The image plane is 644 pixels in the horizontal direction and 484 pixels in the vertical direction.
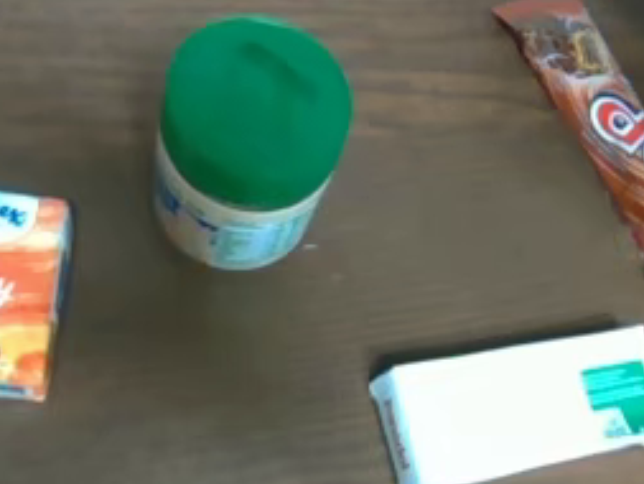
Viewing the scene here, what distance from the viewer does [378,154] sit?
0.396 m

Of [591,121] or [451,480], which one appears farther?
[591,121]

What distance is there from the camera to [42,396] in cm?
30.4

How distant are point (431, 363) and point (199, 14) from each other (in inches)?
7.87

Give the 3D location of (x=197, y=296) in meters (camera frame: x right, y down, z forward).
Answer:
(-0.051, 0.023, 0.345)

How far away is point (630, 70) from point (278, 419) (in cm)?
28.2

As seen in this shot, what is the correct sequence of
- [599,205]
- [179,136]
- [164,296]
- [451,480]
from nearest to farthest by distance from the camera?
[179,136] < [451,480] < [164,296] < [599,205]

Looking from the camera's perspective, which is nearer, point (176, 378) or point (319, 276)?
point (176, 378)

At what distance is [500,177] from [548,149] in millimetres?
35

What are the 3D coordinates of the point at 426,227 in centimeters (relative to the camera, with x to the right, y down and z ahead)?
(4.9, -0.6, 38.5)

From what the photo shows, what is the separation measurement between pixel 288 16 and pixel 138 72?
0.081 metres

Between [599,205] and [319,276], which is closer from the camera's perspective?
[319,276]

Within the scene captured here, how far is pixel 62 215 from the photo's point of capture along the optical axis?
0.319 m

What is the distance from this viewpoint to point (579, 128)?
42.4cm

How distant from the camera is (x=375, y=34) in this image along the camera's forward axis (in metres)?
0.427

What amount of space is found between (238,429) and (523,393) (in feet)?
0.390

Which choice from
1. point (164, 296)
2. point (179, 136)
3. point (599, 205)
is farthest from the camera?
point (599, 205)

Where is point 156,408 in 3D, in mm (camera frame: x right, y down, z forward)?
(-64, 65, 322)

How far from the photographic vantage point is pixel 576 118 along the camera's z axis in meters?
0.423

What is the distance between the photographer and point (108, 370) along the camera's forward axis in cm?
32.4

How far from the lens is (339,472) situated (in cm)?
32.6

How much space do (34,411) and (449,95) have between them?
24.5 centimetres

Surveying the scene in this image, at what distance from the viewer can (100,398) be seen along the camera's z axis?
319mm
